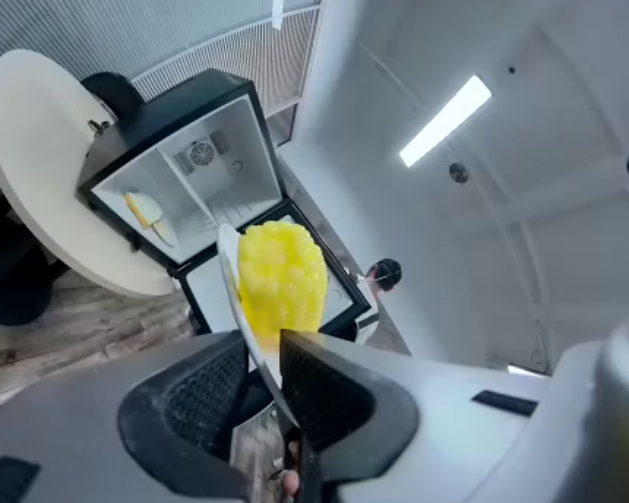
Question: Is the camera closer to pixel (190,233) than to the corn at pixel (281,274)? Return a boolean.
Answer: False

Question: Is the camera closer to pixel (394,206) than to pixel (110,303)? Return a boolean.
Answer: False

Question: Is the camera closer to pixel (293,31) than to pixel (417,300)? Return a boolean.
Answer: True

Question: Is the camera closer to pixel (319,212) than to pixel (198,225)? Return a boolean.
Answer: False

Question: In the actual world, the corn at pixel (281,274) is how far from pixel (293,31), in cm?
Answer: Just about 205.3 cm.

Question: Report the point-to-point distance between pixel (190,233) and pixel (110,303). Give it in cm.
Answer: About 97.8 cm.

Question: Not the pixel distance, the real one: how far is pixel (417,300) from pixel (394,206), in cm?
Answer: 142.5 cm or so.

